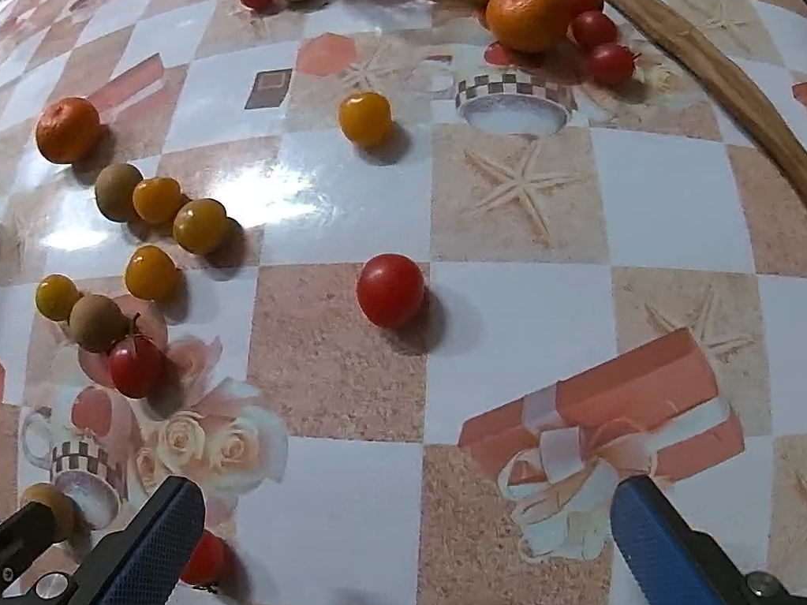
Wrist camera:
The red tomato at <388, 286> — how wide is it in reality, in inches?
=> 0.8 in or so.
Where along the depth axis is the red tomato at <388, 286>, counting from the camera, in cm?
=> Around 15.1 cm.
